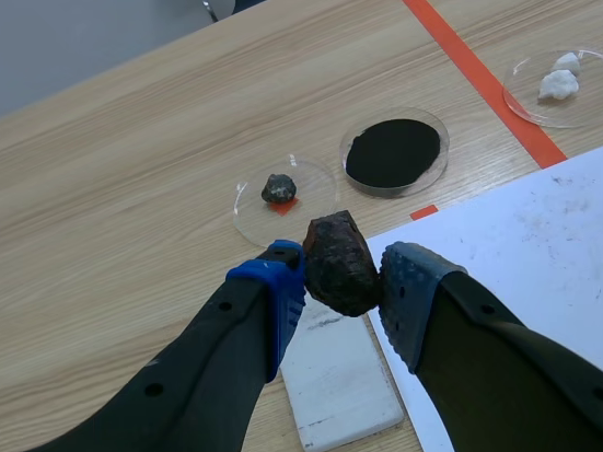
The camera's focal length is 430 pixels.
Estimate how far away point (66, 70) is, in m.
1.046
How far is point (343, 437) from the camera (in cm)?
25.0
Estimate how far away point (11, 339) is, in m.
0.369
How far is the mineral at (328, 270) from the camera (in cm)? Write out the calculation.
Physical span ≈ 2.4 cm
Endpoints: (304, 280), (370, 254)
Span in pixels = √((370 − 304)² + (280 − 254)²) = 71 px
Depth = focal length × physical span ÷ span in pixels = 430 × 2.4 ÷ 71 = 14.5 cm
